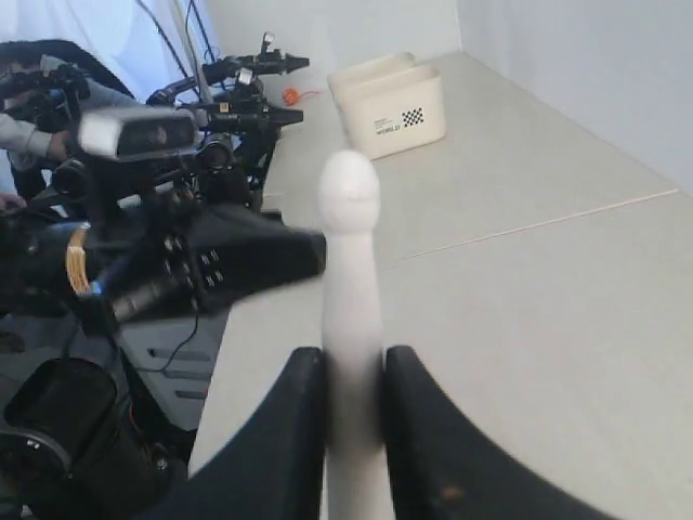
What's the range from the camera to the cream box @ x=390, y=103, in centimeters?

118.7cm

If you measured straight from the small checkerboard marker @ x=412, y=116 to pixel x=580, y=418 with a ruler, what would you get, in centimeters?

82.9cm

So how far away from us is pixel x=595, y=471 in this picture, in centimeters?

44.9cm

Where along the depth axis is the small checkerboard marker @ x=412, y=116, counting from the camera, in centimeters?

119.6cm

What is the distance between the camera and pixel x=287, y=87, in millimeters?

1997mm

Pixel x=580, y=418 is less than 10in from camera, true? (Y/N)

N

